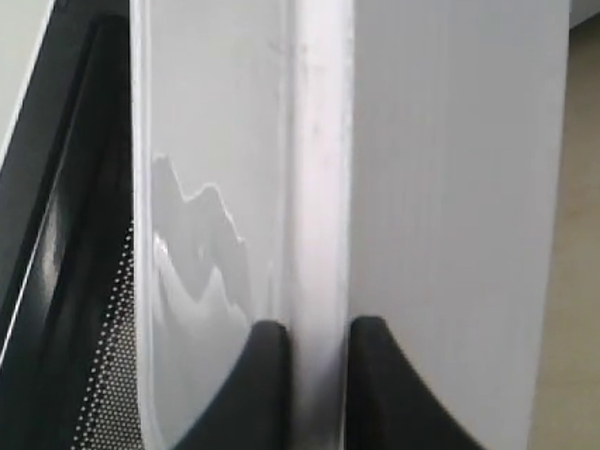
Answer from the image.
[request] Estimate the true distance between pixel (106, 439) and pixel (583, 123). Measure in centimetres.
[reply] Straight line: 27.8 cm.
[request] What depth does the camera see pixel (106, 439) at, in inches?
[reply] 12.7 in from the camera.
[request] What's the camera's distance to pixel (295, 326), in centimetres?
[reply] 11.0 cm or so.
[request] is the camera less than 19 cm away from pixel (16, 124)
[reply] no
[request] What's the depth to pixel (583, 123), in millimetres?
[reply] The depth is 354 mm.
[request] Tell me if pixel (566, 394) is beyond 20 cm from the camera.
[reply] yes
